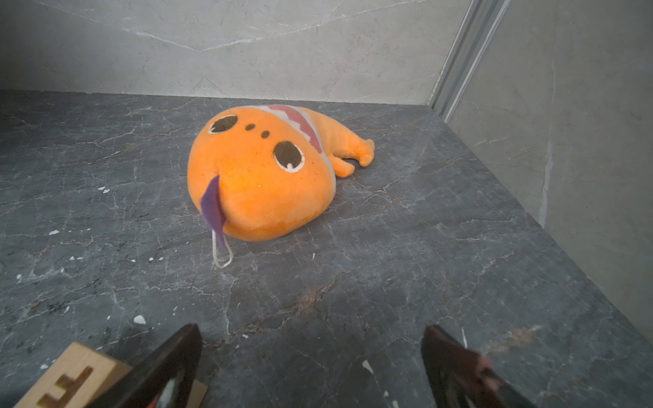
Please state the horizontal and vertical adjustment that aligns the gripper's axis with the orange plush toy at (x=261, y=176). I need it in centimetres. Round it. Leave out the unit. Positive means right and down.
=> (-4, -4)
